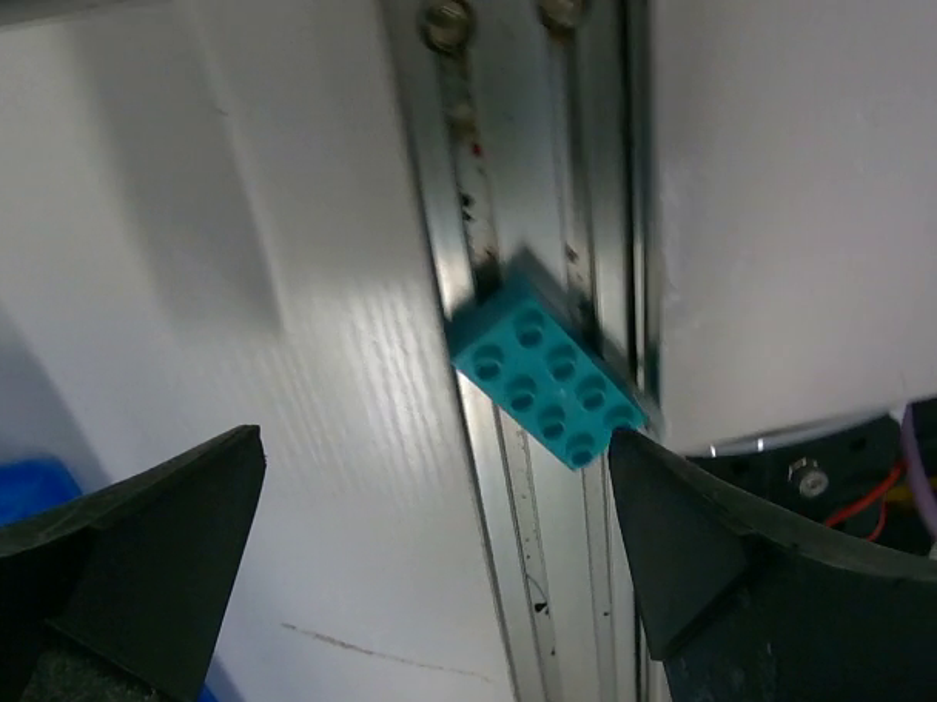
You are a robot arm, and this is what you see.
Compared with the jaws, the rounded teal plastic brick at pixel x=510, y=342 is off to the right.
